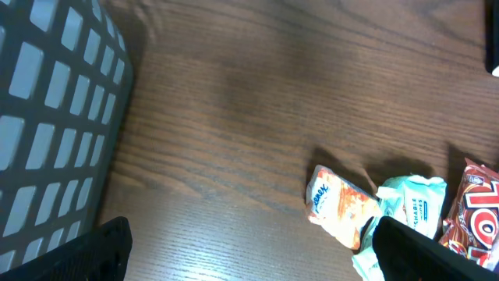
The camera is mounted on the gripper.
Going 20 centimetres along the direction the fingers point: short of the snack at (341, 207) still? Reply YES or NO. NO
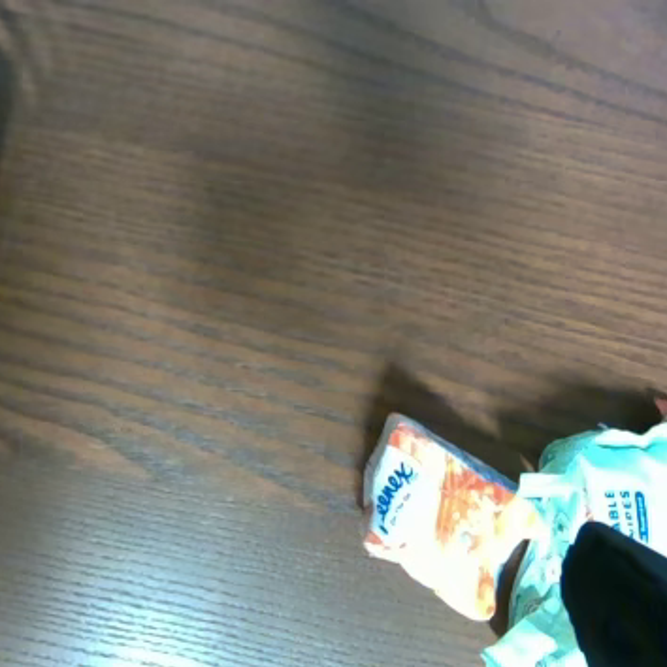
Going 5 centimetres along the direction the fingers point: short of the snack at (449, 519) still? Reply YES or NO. YES
